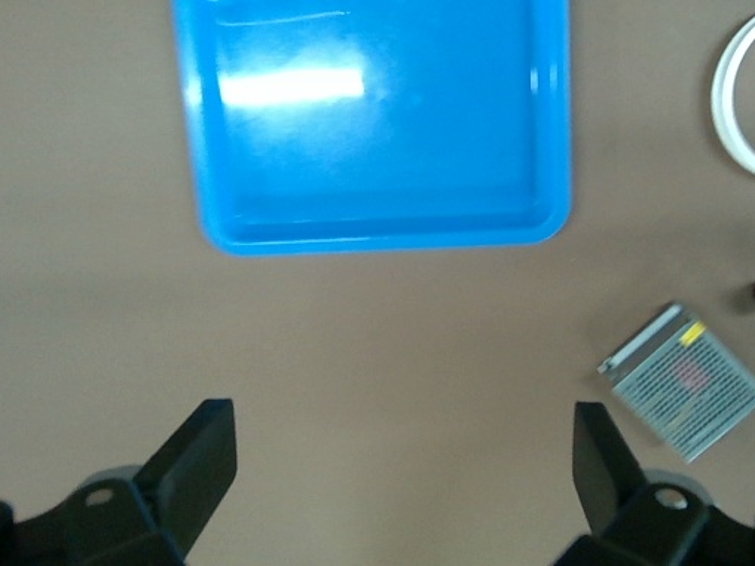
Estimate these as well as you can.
Operator: If you want to line up with the blue tray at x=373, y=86, is it a left or a right move?
Robot: left
Operator: How far in front of the tool tip does the blue tray sit along the gripper's pointing direction, ignoring sideways offset?
Robot: 37.3 cm
